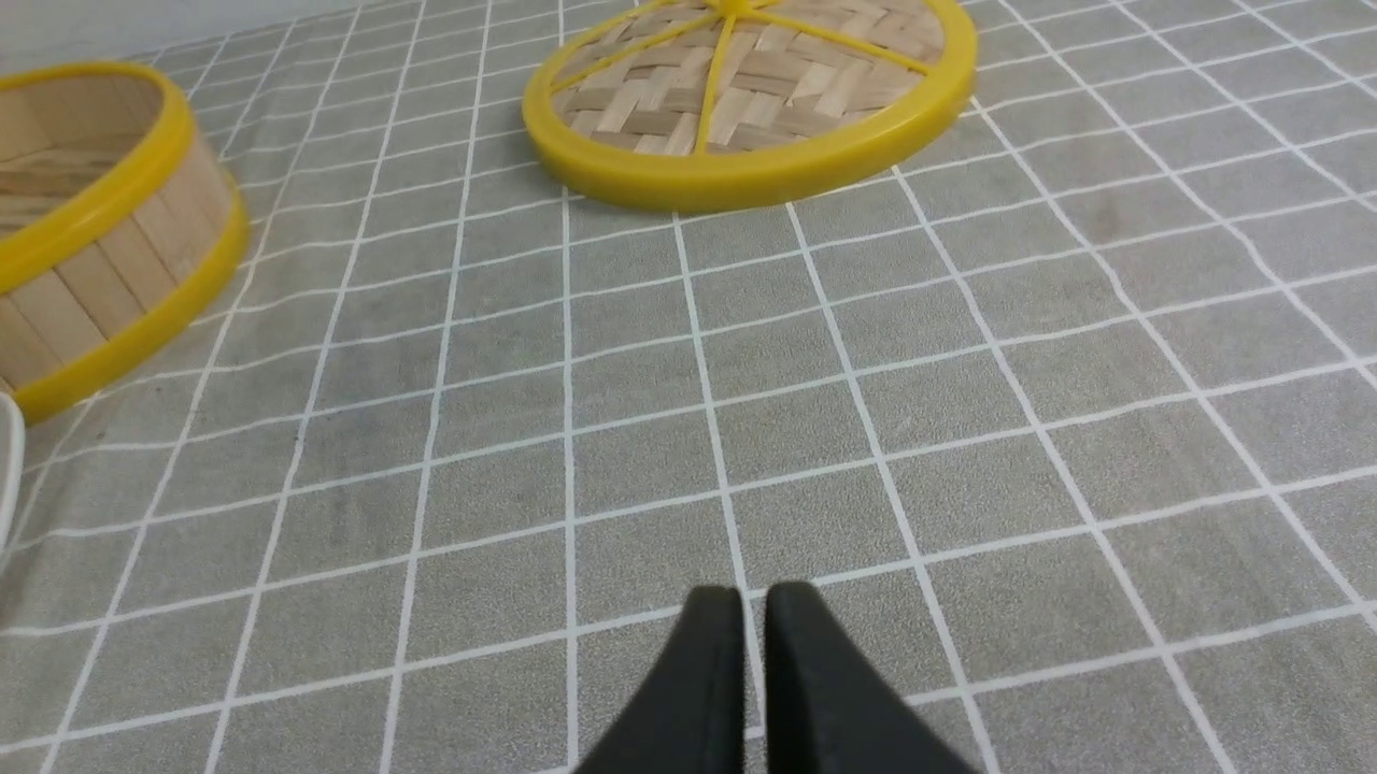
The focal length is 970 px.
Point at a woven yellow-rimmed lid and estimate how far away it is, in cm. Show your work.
Location: (719, 103)
Edge pixels: (523, 105), (962, 105)
Apparent size = 962 - 523 = 439 px
True size ≈ 21.4 cm
Distance = focal length * true size / apparent size = 970 * 21.4 / 439 = 47.3 cm
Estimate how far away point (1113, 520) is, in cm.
26.8
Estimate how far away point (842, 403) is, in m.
0.321
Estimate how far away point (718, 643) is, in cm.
9.8
